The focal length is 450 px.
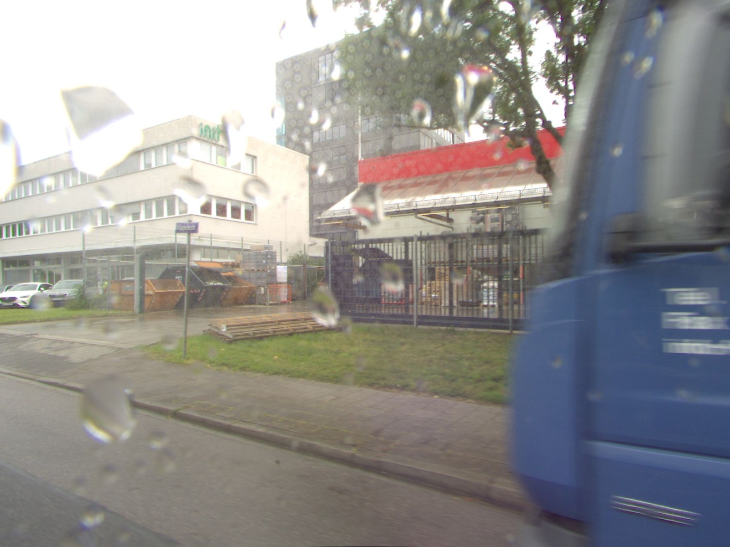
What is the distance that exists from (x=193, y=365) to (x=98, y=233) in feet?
113

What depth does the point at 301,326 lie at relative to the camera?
11815 millimetres

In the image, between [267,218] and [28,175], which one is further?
[28,175]

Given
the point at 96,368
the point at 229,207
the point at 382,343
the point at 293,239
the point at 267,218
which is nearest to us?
the point at 96,368

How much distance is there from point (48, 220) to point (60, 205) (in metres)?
3.11

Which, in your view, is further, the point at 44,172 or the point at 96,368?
the point at 44,172

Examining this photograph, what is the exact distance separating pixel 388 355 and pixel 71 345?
26.5 feet

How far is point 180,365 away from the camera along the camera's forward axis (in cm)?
843

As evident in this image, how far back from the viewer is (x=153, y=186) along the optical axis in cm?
3289

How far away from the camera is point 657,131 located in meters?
1.15

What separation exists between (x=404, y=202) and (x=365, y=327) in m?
17.2

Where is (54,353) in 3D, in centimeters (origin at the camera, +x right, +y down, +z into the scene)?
(-700, 175, 1001)

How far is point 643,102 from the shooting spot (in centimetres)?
107

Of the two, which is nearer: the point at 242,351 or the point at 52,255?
the point at 242,351

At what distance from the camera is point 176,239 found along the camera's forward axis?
95.0 ft

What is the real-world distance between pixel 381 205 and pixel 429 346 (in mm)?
14915

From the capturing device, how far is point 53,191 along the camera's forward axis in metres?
40.8

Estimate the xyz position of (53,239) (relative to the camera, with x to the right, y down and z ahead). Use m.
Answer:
(-28.53, -2.96, 40.75)

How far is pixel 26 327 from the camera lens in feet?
49.4

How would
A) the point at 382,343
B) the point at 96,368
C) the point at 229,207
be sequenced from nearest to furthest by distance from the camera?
the point at 96,368
the point at 382,343
the point at 229,207

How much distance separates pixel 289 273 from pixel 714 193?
29913 mm

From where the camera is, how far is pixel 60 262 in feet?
144

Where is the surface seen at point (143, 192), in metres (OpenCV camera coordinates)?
(-16.56, -5.85, 33.51)
